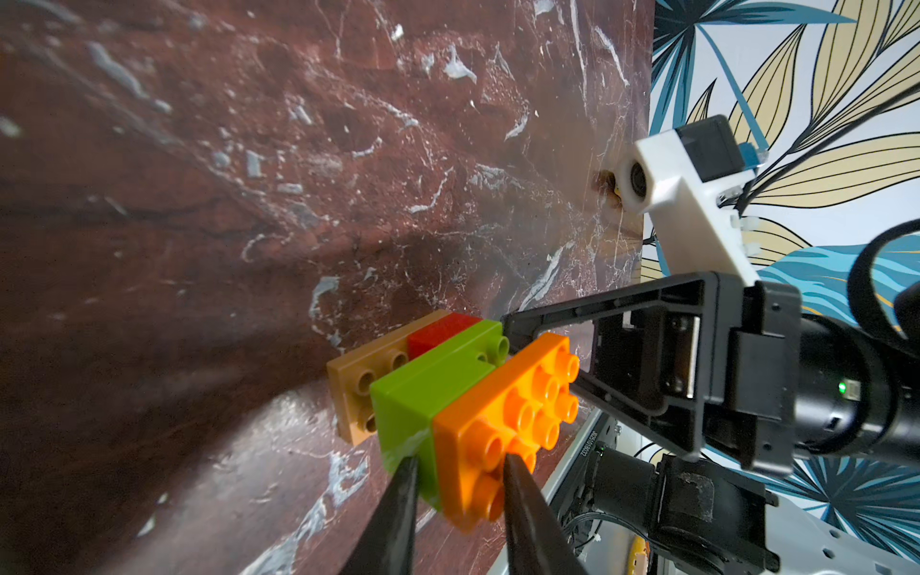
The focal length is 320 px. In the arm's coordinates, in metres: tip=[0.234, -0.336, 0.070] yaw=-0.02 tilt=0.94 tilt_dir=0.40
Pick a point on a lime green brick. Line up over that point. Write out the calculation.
Lime green brick: pixel (417, 390)
Spot straight below the gripper: (458, 468)
Error right in the image ≈ -0.005 m
Error up in the image ≈ 0.021 m
Image right, in the arm's axes = (cos(yaw), sin(yaw)) = (cos(-0.02), sin(-0.02)) = (1.000, -0.020)
Image up, in the arm's axes = (-sin(yaw), cos(yaw)) = (0.020, 1.000)
Move = error right * image right + error up * image up = -0.005 * (1.000, -0.020) + 0.021 * (0.020, 1.000) = (-0.005, 0.021) m
Goal = tip + move = (0.234, -0.336) + (-0.005, 0.021) = (0.229, -0.315) m
Distance to move = sqrt((-0.005)^2 + 0.021^2) = 0.022 m
Lined up to begin with (within 0.02 m)? 0.022 >= 0.02, so no
